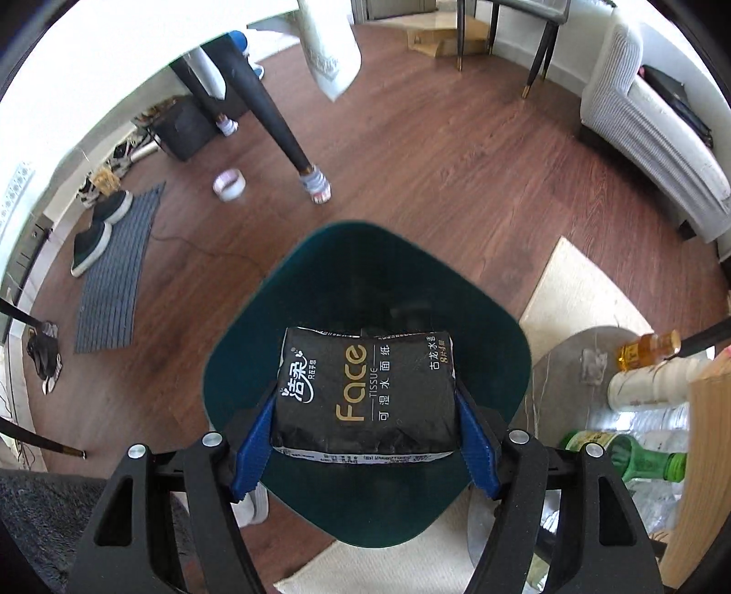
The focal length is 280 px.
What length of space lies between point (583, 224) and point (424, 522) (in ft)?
2.38

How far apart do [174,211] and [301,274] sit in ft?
2.26

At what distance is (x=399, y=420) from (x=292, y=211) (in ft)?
1.94

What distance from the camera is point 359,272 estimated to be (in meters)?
0.31

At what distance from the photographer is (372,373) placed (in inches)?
3.94

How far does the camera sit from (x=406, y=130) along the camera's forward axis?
0.66 m

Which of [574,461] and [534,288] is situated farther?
[534,288]

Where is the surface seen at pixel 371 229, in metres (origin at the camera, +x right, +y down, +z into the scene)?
(0.006, -0.067, 0.233)

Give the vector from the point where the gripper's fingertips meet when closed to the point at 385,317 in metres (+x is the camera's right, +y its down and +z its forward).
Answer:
(0.031, -0.023, 0.291)

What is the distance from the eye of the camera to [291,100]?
2.525 ft

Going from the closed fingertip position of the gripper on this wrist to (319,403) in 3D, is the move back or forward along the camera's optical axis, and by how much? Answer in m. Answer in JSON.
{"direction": "back", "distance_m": 0.032}

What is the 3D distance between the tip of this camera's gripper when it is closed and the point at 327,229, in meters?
0.15

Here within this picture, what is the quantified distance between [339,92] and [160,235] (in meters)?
0.65

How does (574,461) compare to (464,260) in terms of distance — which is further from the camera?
(464,260)

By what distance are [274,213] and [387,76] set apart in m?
0.73

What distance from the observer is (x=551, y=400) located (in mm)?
304

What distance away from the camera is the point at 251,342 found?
248mm

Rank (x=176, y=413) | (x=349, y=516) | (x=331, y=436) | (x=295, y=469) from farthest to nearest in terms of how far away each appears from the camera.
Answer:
(x=176, y=413) → (x=295, y=469) → (x=349, y=516) → (x=331, y=436)

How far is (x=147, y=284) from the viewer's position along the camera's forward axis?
581mm

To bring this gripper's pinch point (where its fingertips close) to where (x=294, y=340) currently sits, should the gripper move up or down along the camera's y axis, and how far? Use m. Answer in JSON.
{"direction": "up", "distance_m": 0.024}

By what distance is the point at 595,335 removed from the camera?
32.1 centimetres

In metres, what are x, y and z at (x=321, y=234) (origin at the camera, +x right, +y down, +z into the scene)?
(-0.037, -0.063, 0.232)

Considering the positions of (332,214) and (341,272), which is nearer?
(341,272)

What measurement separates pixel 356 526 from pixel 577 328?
53.9 cm

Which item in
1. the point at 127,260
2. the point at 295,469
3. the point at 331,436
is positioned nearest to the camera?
the point at 331,436

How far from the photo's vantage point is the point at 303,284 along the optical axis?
0.27m

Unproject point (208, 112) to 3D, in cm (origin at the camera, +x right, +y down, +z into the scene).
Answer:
(-51.2, -64.0, 64.3)
